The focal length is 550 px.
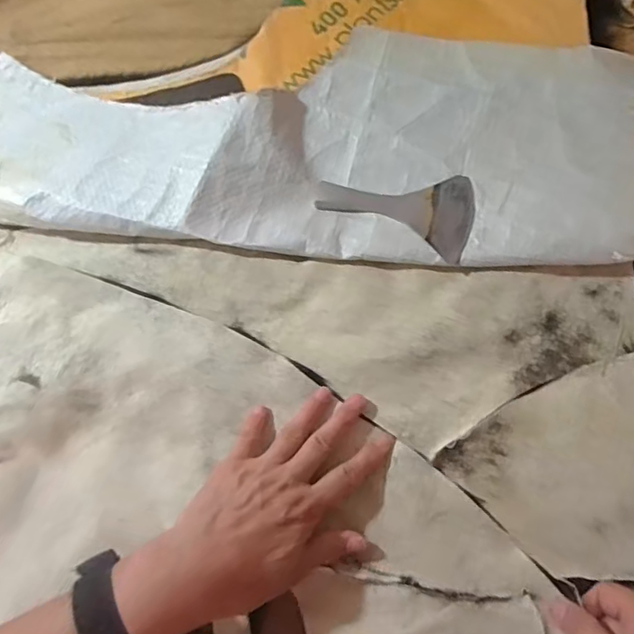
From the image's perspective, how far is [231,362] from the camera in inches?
18.59

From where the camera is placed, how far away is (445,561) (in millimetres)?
403

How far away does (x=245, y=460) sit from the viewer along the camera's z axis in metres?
0.414

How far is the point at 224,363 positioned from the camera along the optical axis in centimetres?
47.3

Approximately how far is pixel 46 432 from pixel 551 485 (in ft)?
1.282

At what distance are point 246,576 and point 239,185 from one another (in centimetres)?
31.1

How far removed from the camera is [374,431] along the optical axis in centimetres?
44.2

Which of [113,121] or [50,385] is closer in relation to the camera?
[50,385]

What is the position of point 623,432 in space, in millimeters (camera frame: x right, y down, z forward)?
(242, 91, 401)

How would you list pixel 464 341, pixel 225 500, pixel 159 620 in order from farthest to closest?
pixel 464 341 > pixel 225 500 > pixel 159 620

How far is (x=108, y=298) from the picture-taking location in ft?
1.641

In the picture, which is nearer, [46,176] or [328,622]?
[328,622]

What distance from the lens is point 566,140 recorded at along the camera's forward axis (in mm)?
474

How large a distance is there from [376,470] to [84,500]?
0.221 metres

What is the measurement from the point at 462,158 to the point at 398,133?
6.5 cm

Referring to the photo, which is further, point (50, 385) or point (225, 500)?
point (50, 385)

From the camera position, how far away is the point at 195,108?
518mm

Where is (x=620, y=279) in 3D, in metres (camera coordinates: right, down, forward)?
(0.260, -0.031, 0.436)

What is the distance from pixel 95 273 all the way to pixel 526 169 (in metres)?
0.387

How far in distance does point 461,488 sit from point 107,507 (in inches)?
10.56

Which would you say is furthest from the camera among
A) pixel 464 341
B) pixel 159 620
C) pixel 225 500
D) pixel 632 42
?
pixel 632 42

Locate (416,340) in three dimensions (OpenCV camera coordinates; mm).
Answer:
(85, 20, 450)

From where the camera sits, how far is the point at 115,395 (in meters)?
0.474
